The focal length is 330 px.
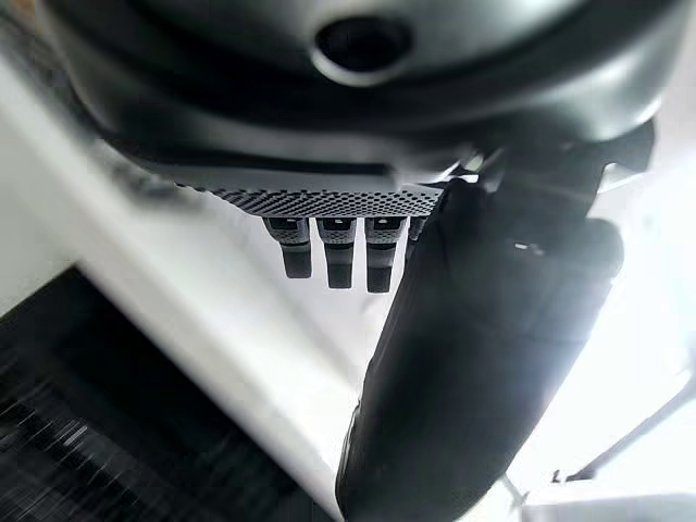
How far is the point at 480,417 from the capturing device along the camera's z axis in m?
0.063

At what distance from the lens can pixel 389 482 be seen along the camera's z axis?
74 millimetres

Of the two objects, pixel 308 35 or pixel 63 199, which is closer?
pixel 308 35

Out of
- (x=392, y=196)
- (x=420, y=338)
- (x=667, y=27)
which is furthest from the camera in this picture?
(x=392, y=196)

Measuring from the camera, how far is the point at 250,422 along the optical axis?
33.4cm

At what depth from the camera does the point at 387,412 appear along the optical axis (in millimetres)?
68

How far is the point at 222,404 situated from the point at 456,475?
1.041 feet

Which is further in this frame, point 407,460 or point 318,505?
point 318,505

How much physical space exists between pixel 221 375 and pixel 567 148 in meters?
0.324

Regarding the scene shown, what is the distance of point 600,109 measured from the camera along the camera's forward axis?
4.7 centimetres

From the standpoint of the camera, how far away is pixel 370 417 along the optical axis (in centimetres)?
7.1

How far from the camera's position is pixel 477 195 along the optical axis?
0.055 metres

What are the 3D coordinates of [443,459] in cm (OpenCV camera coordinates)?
(1.7, 3.9, 6.9)

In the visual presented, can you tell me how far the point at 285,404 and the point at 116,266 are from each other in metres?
0.189

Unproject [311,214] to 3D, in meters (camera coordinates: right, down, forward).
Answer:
(-0.017, -0.020, 0.114)

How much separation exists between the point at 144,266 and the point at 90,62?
0.262 m

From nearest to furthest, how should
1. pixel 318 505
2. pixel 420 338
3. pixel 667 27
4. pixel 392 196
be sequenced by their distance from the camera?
pixel 667 27, pixel 420 338, pixel 392 196, pixel 318 505

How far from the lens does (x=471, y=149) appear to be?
5.3 centimetres

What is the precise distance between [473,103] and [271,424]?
0.345 meters

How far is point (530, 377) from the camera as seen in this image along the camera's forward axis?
58mm

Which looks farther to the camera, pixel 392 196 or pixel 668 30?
pixel 392 196

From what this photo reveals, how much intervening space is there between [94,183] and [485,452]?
0.312 meters

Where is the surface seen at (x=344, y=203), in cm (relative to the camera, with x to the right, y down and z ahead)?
(-0.5, -2.1, 9.9)
